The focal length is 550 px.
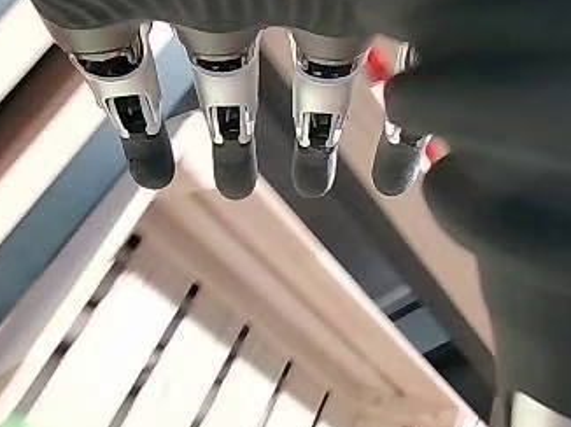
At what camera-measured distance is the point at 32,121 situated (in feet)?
0.963

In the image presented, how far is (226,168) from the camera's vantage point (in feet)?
0.559

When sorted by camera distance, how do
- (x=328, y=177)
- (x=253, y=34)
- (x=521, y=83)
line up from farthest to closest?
(x=328, y=177)
(x=253, y=34)
(x=521, y=83)

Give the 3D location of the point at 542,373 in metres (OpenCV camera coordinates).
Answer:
(0.032, 0.020, 0.067)

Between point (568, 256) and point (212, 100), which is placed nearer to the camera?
point (568, 256)

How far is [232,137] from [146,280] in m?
0.373

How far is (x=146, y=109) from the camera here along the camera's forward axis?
14.4 centimetres

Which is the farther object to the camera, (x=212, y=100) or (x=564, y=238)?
(x=212, y=100)

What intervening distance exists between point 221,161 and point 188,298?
0.382 m

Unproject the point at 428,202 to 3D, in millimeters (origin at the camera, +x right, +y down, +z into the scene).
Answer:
(18, -1, 72)

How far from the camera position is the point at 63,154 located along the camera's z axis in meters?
0.291

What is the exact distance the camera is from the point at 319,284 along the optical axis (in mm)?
456

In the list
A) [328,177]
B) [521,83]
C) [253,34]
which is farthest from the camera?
[328,177]

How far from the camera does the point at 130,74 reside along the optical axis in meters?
0.127

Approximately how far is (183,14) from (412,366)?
48.0 cm

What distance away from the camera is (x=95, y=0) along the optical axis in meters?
0.086

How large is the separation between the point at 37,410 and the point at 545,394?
0.447 meters

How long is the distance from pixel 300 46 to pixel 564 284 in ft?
0.285

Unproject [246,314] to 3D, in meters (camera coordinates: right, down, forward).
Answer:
(-0.042, 0.105, 0.562)

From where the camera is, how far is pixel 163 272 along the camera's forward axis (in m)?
0.516

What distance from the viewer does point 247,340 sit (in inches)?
22.45

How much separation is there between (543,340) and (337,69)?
0.283 ft
